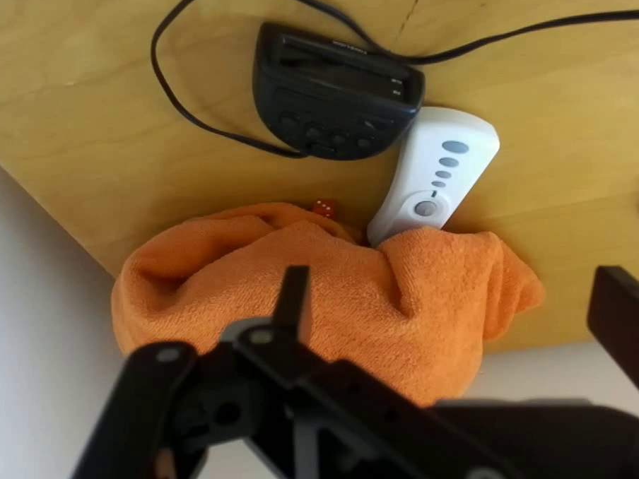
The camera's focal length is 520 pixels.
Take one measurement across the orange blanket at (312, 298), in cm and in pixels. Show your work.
True size: about 30.6 cm
Opposite edges: (121, 271), (509, 326)
Size in the image = sqrt((509 - 121)^2 + (326 - 271)^2) = 392 px
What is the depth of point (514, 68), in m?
0.317
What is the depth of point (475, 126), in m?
0.324
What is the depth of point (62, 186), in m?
0.379
